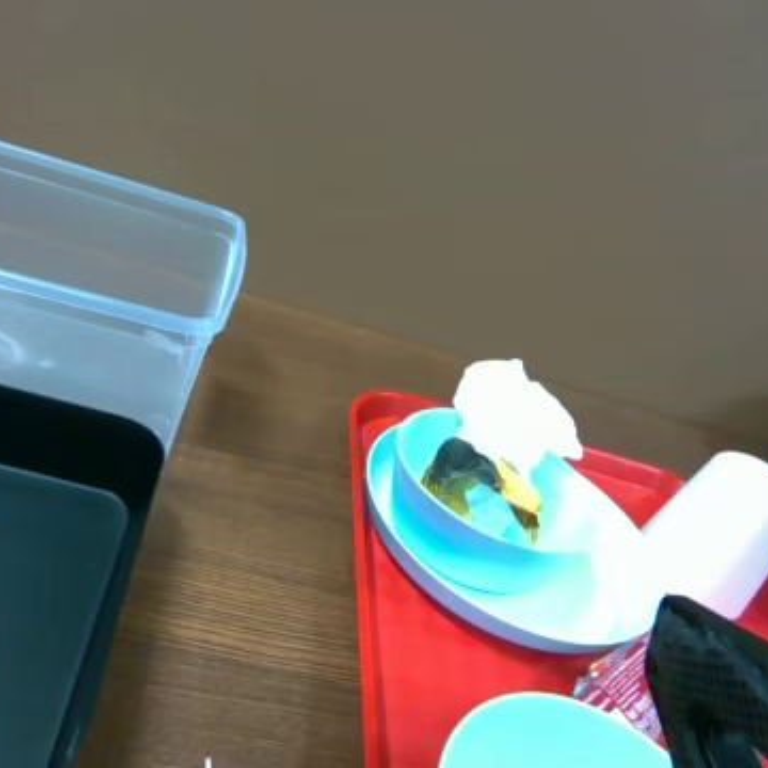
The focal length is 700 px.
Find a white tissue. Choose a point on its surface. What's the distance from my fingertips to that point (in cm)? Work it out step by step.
Where the fingertips would meet: at (311, 632), depth ~ 9.5 cm
White tissue: at (515, 417), depth ~ 38.8 cm
Ahead = object depth - fingertip depth = 38.8 - 9.5 = 29.3 cm
Right of the fingertips ~ 11.1 cm
Down from the fingertips ~ -1.7 cm
Distance = sqrt(ahead**2 + right**2 + down**2) = sqrt(29.3**2 + 11.1**2 + (-1.7)**2) = 31.4 cm
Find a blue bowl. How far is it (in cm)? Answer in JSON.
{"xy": [500, 566], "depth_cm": 34.4}
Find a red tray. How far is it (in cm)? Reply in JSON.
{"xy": [438, 664], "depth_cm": 32.1}
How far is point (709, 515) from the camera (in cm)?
40.8
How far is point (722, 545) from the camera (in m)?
0.405
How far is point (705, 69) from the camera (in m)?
0.524
